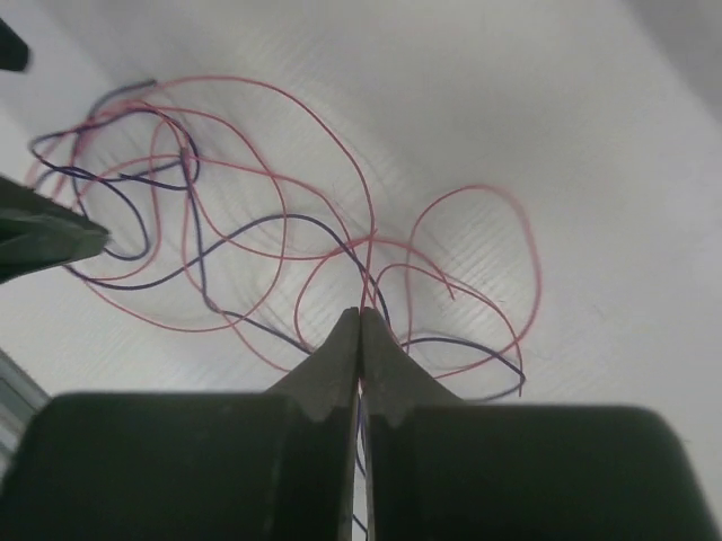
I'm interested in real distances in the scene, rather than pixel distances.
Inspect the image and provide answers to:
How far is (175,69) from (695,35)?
0.805ft

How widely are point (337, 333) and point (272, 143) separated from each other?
0.443 feet

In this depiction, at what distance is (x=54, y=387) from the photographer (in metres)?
0.262

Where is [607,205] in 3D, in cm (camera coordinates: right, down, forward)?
(12.1, -3.3, 21.1)

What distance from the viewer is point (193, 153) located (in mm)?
226

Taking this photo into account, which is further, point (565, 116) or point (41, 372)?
point (41, 372)

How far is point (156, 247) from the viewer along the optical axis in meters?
0.238

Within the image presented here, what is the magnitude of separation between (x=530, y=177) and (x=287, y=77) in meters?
0.129

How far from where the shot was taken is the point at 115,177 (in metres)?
0.233

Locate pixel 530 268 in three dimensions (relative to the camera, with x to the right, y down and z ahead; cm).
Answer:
(8.7, -0.2, 22.0)

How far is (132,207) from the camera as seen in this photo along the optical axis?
0.235m

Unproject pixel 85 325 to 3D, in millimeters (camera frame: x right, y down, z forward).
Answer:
(-160, 30, 252)

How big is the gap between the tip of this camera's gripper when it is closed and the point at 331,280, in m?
0.085

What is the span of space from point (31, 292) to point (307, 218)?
17.1 cm

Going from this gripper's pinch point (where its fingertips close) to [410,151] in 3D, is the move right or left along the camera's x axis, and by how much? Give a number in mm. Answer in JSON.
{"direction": "right", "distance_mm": 26}

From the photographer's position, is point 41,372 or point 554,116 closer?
point 554,116

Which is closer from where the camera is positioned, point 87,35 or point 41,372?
point 87,35

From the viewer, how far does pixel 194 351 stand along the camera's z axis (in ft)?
0.813

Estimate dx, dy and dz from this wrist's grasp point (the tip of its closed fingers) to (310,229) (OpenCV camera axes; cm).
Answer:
(-2.4, -4.0, 7.9)

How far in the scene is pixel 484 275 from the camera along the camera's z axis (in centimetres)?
22.3

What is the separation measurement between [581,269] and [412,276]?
0.085 meters

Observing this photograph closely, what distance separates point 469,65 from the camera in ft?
0.674

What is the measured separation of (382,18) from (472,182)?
0.088 metres

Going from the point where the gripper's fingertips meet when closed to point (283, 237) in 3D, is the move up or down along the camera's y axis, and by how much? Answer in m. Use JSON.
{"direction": "up", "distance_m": 0.037}

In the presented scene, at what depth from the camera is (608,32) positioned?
0.646 feet
